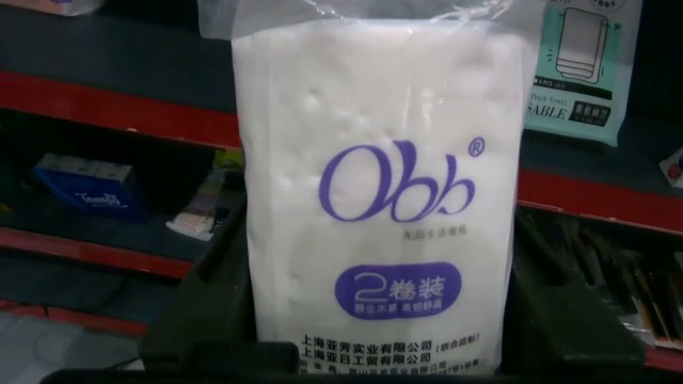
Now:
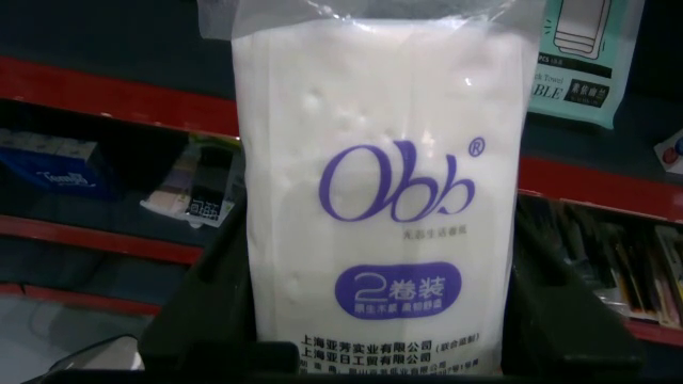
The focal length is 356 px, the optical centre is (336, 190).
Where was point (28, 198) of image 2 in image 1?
[63, 219]
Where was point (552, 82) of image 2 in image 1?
[556, 103]
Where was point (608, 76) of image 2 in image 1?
[609, 98]
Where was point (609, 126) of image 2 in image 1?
[614, 143]
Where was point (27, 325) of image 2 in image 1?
[47, 348]
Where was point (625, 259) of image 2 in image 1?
[646, 285]
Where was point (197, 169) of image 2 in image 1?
[221, 192]
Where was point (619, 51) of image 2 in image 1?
[618, 76]
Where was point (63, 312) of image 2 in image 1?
[82, 335]
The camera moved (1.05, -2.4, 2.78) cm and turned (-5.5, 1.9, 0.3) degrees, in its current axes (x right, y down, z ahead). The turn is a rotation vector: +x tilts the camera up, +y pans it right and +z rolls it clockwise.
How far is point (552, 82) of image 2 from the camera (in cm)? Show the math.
Same point in image 1: (556, 103)
Lens distortion: small
With the camera's turn undone = (556, 103) rotated by (5.5, -1.9, -0.3) degrees = (545, 67)
Shift in y = 67 - 82 = -15 px
Pixels from centre = 67 - 190 = -123 px
Depth = (focal length · move down - pixels from centre · move ahead) / shift = (356 · (-2.4) - (-123) · 2.78) / (-15) = (-854.4 - (-341.94)) / (-15) = -512.46 / (-15) = 34.2 cm
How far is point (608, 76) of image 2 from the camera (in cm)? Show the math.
Same point in image 1: (609, 98)
Lens distortion: small
With the camera's turn undone = (609, 98) rotated by (5.5, -1.9, -0.3) degrees = (598, 62)
Shift in y = 62 - 76 = -14 px
Pixels from centre = 62 - 190 = -128 px
Depth = (focal length · move down - pixels from centre · move ahead) / shift = (356 · (-2.4) - (-128) · 2.78) / (-14) = (-854.4 - (-355.84)) / (-14) = -498.56 / (-14) = 35.6 cm
